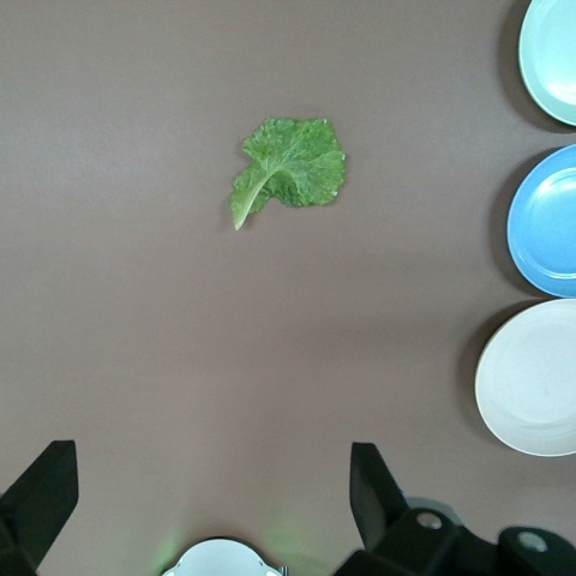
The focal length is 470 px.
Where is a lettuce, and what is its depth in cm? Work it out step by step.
Location: (295, 168)
Endpoints: (236, 179), (340, 148)
Size in the image = √((340 − 236)² + (179 − 148)²) = 109 px
True size ≈ 13.8 cm
Depth = focal length × true size / size in the image = 470 × 13.8 / 109 = 59.5 cm
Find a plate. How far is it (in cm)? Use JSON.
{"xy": [549, 372], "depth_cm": 63.4}
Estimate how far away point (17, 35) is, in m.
0.572
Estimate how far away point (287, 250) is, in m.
0.619
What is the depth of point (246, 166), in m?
0.599
